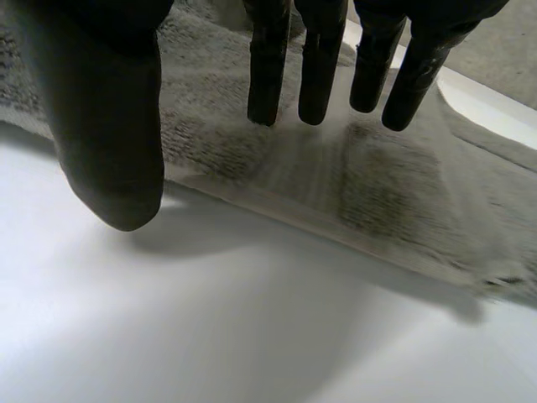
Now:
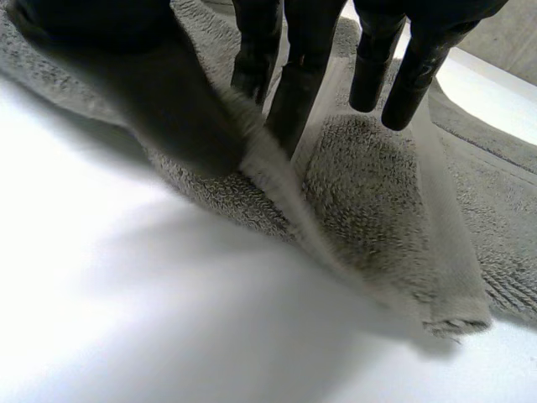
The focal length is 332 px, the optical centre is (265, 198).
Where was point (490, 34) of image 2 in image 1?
[512, 67]
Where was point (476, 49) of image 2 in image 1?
[496, 82]
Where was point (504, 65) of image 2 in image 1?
[530, 101]
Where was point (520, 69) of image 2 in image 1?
out of view
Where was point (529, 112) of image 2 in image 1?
out of view
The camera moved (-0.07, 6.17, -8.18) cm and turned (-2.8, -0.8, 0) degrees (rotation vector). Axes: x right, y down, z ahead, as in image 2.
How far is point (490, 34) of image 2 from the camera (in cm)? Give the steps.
In image 1: (512, 67)
Lens distortion: small
Without the rotation = (512, 67) rotated by (2.8, 0.8, 0) degrees = (525, 46)
Shift in x = 525 - 490 = 35 px
Pixels from centre = 525 - 265 = 260 px
Depth = (focal length * move right - pixels from centre * move ahead) / shift = (332 * (-0.07) - 260 * (-8.18)) / 35 = (-23.24 - (-2126.8)) / 35 = 2103.56 / 35 = 60.1 cm
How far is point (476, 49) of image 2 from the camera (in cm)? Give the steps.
In image 1: (496, 82)
Lens distortion: small
Without the rotation = (496, 82) rotated by (2.8, 0.8, 0) degrees = (507, 62)
Shift in x = 507 - 476 = 31 px
Pixels from centre = 507 - 265 = 242 px
Depth = (focal length * move right - pixels from centre * move ahead) / shift = (332 * (-0.07) - 242 * (-8.18)) / 31 = (-23.24 - (-1979.56)) / 31 = 1956.32 / 31 = 63.1 cm
